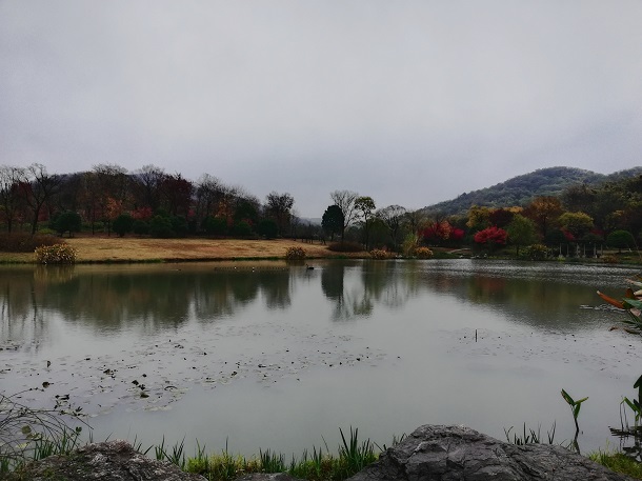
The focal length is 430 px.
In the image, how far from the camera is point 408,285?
23.0 metres

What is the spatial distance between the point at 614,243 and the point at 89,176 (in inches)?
2966

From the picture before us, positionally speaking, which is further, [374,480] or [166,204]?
[166,204]

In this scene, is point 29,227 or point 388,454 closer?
point 388,454

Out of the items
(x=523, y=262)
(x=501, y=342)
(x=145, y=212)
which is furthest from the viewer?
(x=145, y=212)

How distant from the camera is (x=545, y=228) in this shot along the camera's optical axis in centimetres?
6556

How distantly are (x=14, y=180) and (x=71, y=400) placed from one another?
183 ft

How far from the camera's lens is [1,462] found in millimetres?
2875

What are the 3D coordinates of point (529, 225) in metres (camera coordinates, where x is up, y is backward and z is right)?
(1.93, -55.97, 27.43)

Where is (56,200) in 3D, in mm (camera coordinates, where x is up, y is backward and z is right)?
(6204, -66125, -41061)

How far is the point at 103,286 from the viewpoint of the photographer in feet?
63.7

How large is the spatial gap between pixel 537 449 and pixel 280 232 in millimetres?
68498

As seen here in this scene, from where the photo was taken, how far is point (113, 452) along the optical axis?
120 inches

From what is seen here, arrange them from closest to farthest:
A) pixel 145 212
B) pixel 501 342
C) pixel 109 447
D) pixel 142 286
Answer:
pixel 109 447 → pixel 501 342 → pixel 142 286 → pixel 145 212

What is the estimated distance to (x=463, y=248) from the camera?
229ft

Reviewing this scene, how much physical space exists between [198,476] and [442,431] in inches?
80.6

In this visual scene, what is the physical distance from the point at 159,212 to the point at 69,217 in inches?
438

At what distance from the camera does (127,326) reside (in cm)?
1145

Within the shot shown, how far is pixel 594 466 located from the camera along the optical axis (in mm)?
3369

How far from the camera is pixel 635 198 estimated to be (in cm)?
6072

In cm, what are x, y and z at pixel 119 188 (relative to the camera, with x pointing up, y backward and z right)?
(798, -6594, -3118)

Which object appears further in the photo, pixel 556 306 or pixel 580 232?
pixel 580 232

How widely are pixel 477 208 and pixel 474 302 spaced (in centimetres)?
6216
